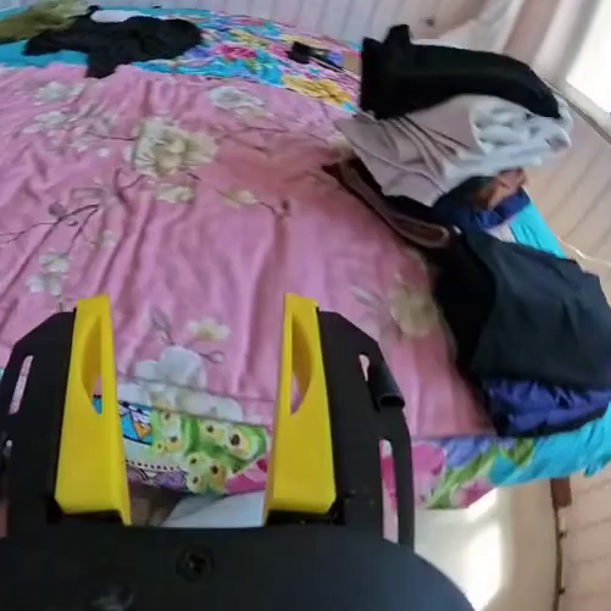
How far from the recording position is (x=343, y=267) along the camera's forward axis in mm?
451

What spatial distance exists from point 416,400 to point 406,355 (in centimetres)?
5.4

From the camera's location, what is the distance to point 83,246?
33.3cm

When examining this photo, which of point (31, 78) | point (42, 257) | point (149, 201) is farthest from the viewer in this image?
point (31, 78)

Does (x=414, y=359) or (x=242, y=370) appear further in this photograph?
(x=414, y=359)

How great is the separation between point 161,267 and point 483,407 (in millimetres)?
426

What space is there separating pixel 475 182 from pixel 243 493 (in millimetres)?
469

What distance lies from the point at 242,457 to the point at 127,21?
4.704ft

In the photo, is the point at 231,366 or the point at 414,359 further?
the point at 414,359

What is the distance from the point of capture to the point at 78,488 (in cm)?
5.1

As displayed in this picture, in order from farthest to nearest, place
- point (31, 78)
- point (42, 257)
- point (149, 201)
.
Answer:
point (31, 78) → point (149, 201) → point (42, 257)

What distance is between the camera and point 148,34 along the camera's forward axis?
767mm

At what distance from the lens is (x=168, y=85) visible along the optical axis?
0.618 m

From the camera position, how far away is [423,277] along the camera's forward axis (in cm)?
49.8

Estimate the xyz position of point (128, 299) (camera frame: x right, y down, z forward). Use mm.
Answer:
(-177, -6, 314)

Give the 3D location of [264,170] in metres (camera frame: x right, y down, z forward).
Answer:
(-0.059, -0.219, 0.531)

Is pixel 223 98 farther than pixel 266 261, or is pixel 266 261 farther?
pixel 223 98

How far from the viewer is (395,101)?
1.355 ft

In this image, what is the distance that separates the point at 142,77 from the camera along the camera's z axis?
628mm

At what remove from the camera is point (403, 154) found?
45.7cm

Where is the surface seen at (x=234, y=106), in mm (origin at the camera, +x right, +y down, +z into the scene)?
(-124, -411, 630)

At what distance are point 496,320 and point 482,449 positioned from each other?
0.515ft

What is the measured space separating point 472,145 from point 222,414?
41.6 cm
